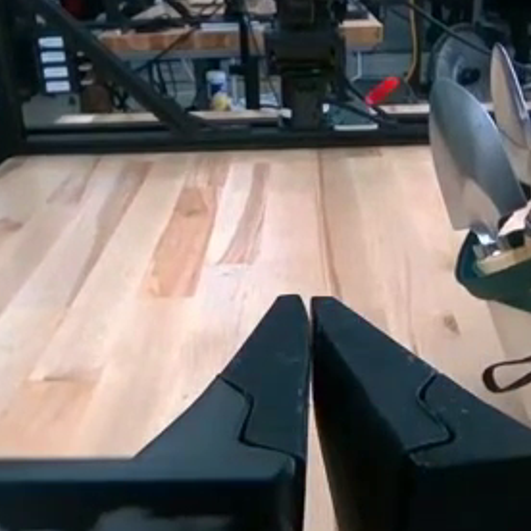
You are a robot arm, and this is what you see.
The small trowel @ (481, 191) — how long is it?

7cm.

